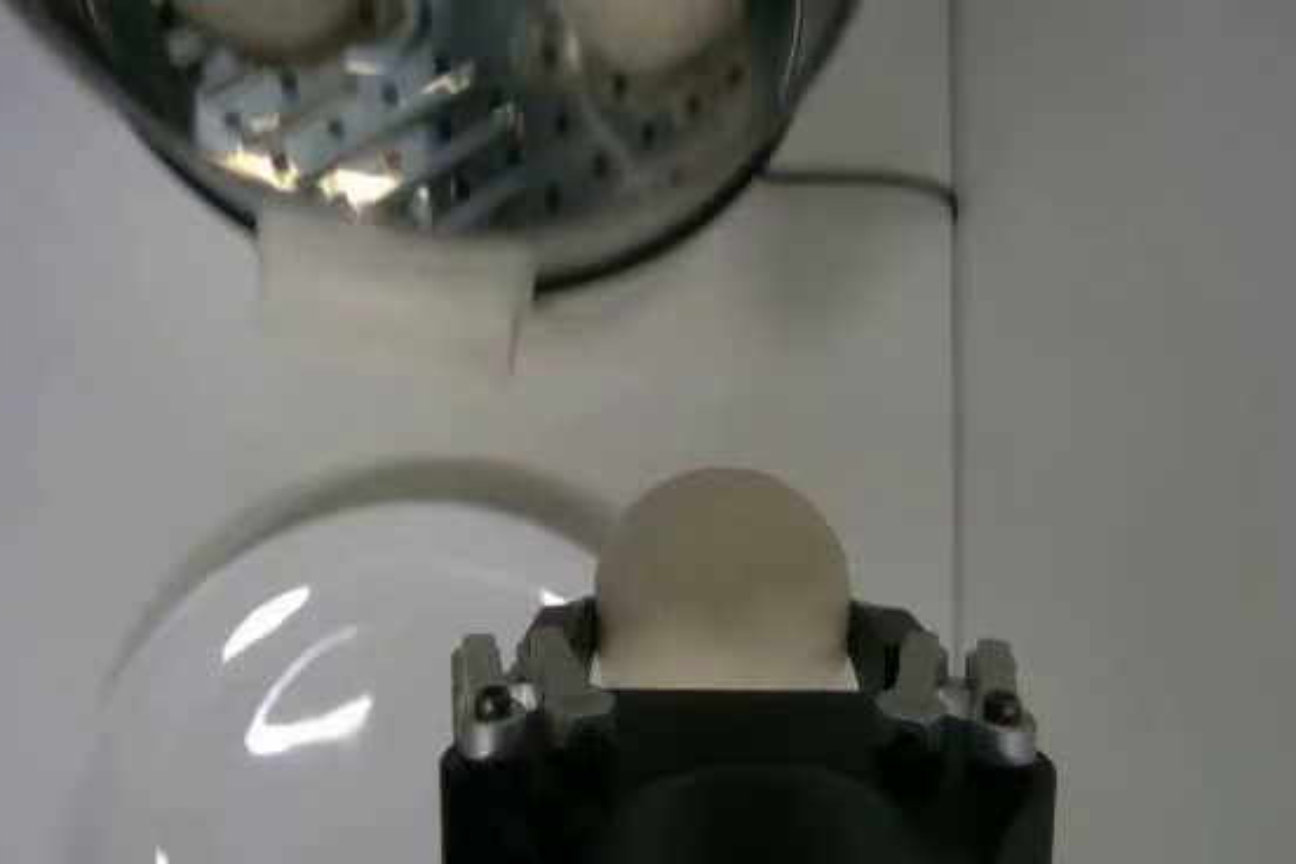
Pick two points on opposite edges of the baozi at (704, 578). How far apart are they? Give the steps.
True size ≈ 7.3 cm
Edges: (597, 578), (848, 578)
Size in the image = 848 − 597 = 251 px
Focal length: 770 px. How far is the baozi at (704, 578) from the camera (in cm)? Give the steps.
Distance from the camera = focal length × true size / size in the image = 770 × 7.3 / 251 = 22.4 cm
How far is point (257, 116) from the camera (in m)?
0.292
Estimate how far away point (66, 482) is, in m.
0.393
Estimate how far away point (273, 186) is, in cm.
29.0
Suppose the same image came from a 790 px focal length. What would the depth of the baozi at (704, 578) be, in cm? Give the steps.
Distance from the camera = focal length × true size / size in the image = 790 × 7.3 / 251 = 23.0 cm
